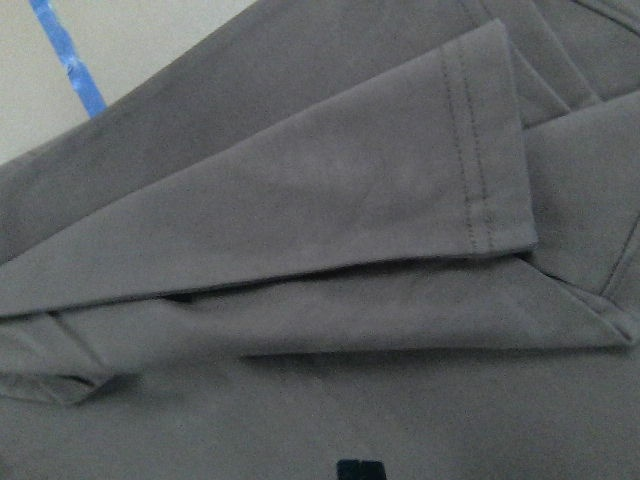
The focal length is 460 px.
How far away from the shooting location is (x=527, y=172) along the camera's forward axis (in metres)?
0.171

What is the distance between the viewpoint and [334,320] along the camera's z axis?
0.593 ft

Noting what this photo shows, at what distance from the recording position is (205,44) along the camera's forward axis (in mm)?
199

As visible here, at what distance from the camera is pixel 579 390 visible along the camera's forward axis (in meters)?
0.165

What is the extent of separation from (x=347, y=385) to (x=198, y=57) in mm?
151

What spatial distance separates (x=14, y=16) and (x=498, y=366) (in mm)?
269

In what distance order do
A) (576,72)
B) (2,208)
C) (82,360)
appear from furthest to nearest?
(2,208) > (82,360) > (576,72)

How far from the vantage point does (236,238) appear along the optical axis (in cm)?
19.2

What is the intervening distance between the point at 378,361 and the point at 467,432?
0.134 ft

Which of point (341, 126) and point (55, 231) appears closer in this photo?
point (341, 126)

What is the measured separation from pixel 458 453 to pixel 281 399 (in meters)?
0.070

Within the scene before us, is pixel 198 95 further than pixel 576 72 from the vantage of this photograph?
Yes

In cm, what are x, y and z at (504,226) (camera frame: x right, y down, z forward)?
(6.7, -0.4, 16.9)

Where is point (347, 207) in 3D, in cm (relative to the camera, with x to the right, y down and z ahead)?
(1.0, -1.2, 18.4)

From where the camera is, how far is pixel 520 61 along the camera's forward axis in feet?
0.569

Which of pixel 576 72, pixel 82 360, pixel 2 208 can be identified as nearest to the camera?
pixel 576 72

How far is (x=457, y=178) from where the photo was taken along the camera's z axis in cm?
17.6

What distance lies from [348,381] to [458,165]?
0.094 meters

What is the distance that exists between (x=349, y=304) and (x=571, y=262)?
0.270 ft

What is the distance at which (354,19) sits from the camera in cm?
18.6

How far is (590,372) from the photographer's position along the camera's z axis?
0.539 feet

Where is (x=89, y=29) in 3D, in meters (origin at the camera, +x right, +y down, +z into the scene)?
(-0.107, -0.097, 0.214)
